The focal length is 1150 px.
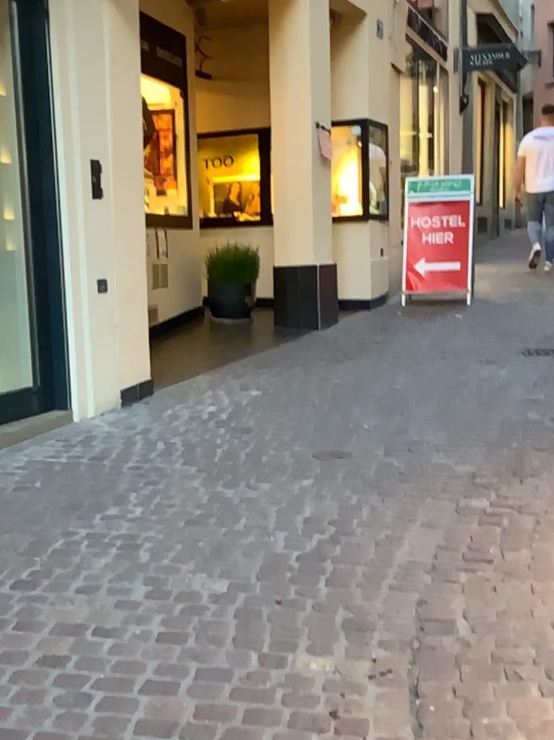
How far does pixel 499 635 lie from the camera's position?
313 centimetres

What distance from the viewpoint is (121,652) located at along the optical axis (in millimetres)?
3046

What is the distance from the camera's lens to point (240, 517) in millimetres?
4243

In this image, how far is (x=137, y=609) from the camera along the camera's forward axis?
11.0 feet

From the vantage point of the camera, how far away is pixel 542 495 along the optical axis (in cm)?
439

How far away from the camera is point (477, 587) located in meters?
3.51

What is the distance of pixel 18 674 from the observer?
290 cm

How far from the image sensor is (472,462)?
16.1 feet
